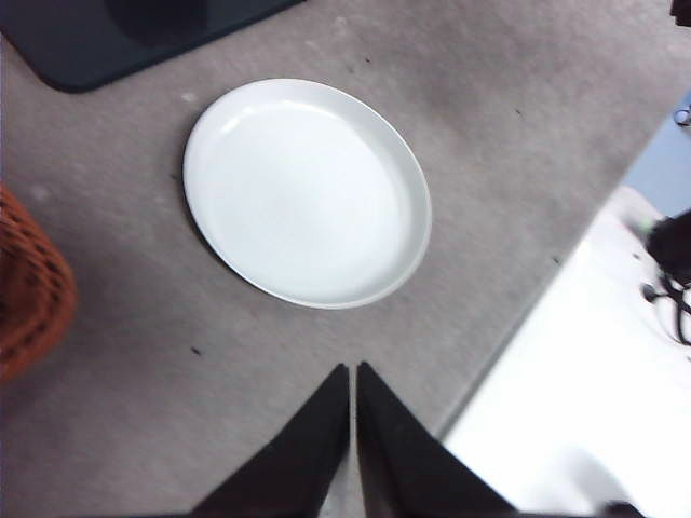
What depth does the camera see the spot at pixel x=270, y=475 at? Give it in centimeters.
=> 7.5 centimeters
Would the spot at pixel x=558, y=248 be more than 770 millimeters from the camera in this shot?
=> no
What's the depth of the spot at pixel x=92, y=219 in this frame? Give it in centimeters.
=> 31.2 centimeters
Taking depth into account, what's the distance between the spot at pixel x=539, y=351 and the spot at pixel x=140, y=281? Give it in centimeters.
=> 30.7 centimeters
